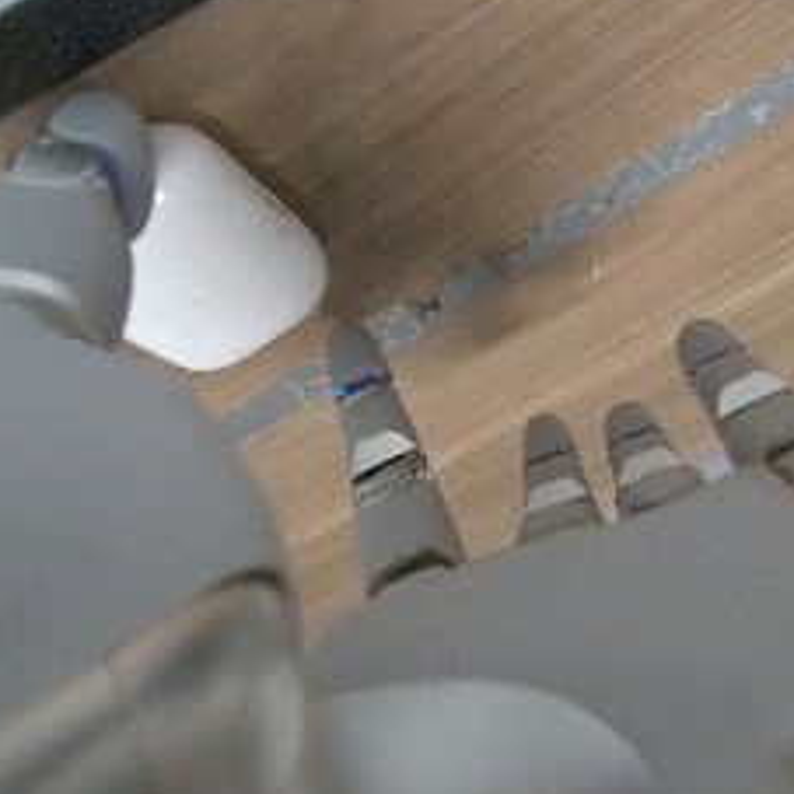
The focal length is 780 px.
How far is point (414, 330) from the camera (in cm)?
23.1
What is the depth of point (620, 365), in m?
0.298
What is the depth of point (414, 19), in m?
0.149
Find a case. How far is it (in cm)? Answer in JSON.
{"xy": [222, 253], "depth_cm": 15.7}
